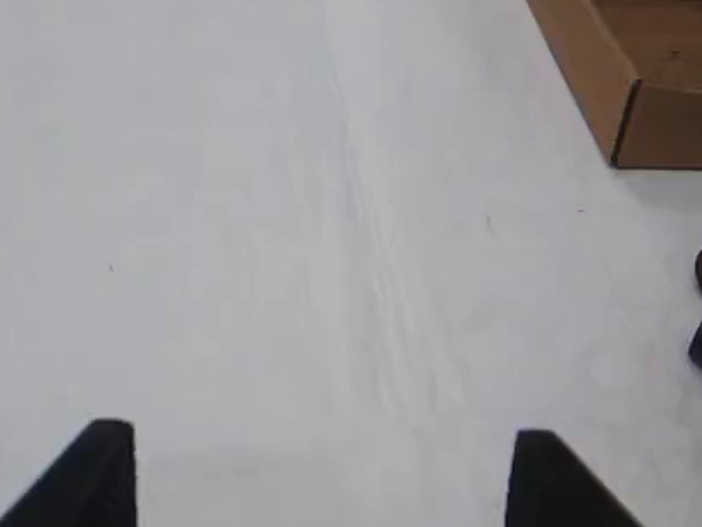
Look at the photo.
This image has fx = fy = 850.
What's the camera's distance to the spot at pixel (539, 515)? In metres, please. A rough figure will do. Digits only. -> 0.11
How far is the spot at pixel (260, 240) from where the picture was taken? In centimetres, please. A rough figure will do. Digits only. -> 32
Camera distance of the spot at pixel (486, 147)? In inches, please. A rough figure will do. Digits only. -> 15
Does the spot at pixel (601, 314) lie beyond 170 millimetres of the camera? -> Yes
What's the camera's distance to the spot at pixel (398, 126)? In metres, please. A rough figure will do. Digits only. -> 0.39
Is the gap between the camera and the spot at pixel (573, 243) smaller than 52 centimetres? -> Yes
